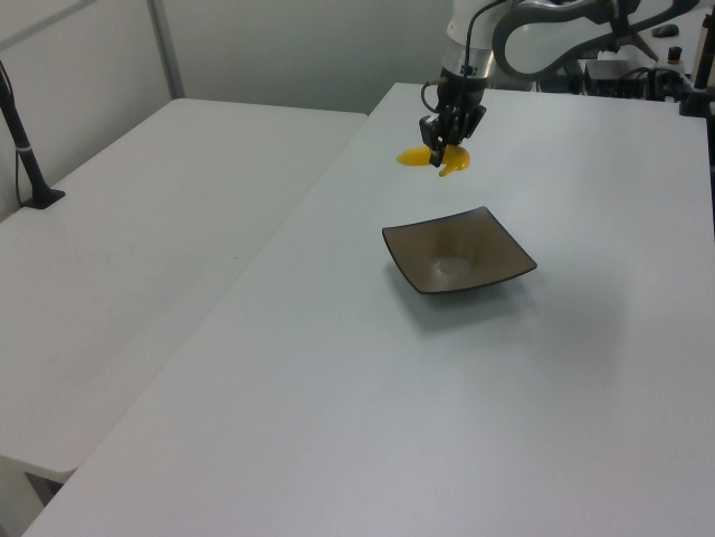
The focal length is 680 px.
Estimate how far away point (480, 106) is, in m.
1.164
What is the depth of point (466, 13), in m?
0.985
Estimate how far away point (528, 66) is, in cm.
91.2
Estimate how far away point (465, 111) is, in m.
1.130
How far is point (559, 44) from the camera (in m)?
0.890
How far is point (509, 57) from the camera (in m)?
0.914
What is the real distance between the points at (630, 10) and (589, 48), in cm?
6.5
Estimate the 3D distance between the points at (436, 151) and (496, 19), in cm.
25.1
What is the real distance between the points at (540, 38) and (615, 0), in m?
0.098
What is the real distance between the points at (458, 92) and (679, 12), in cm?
33.1
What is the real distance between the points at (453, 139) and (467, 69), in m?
0.169
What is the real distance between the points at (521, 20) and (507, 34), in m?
0.023
